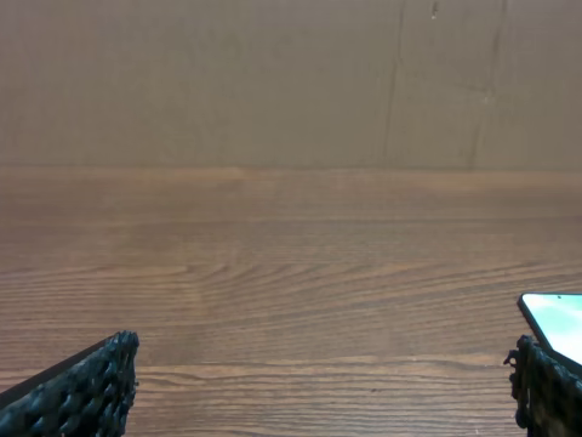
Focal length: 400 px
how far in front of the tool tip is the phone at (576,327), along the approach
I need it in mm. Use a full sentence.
In the pointing direction, the distance still to close between the jaws and the phone at (576,327) is 186 mm.
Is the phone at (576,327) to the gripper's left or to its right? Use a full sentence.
To reach the phone at (576,327), the hand has to go right.
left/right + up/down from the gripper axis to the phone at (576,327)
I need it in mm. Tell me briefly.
Shift 208 mm right and 154 mm down.
